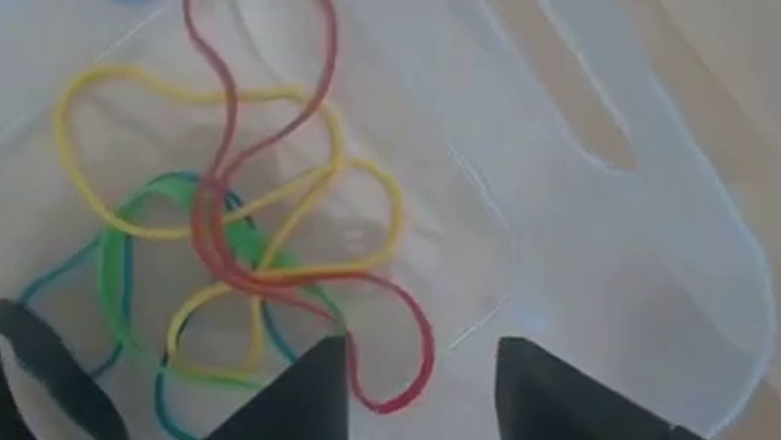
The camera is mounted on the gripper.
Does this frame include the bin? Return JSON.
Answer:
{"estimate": true}
